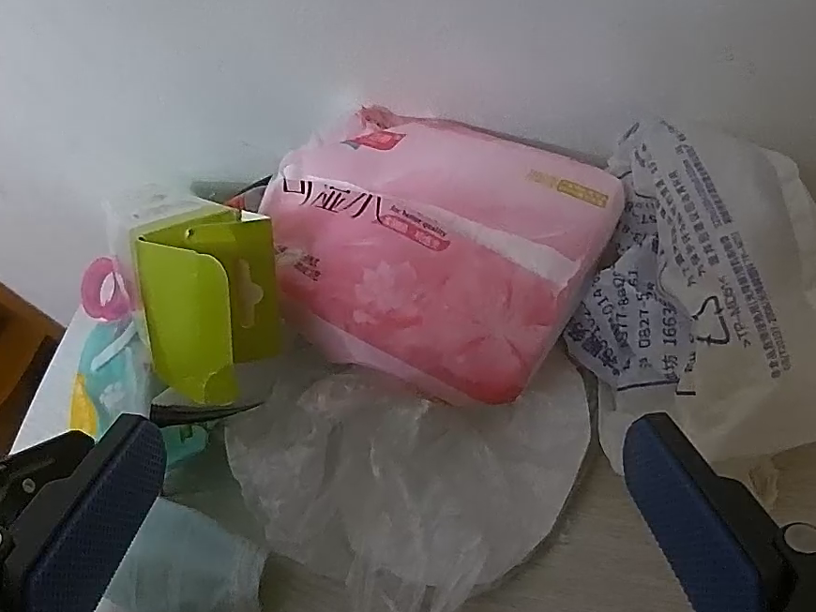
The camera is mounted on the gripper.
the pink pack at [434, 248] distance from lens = 20 cm
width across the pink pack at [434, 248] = 12 cm
